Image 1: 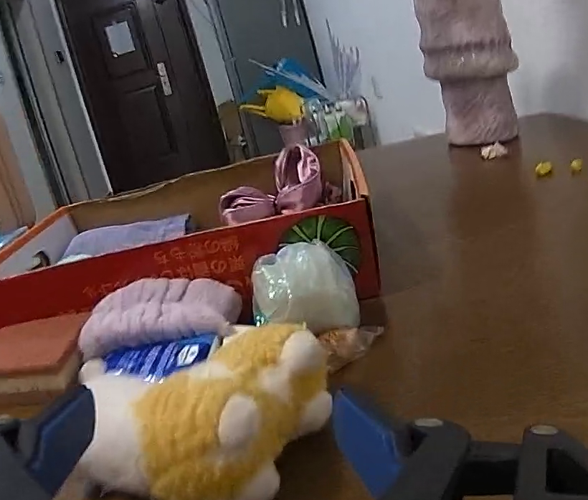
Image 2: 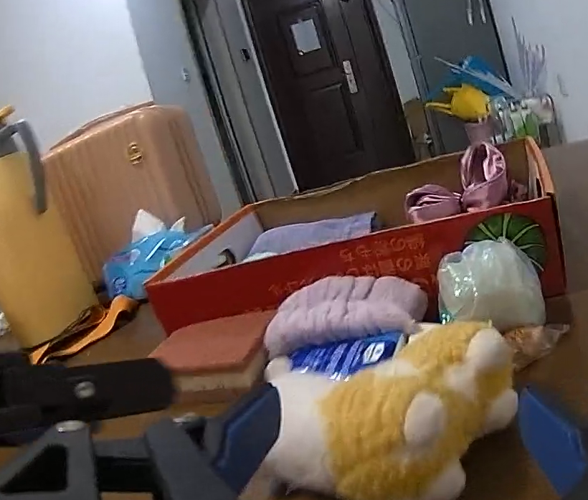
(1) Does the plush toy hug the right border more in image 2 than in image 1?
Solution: Yes
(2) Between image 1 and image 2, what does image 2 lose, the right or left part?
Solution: Right
